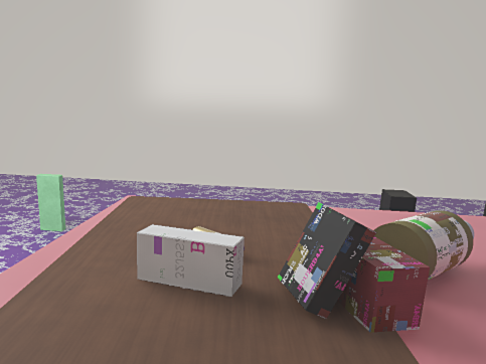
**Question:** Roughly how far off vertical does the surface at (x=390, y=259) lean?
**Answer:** 90°.

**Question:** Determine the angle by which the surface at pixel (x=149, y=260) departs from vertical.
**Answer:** 0°.

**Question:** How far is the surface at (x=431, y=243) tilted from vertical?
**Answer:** 33°.

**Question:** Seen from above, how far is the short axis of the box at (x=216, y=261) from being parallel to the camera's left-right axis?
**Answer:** 74°.

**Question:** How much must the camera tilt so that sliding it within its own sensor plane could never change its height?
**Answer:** 80°.

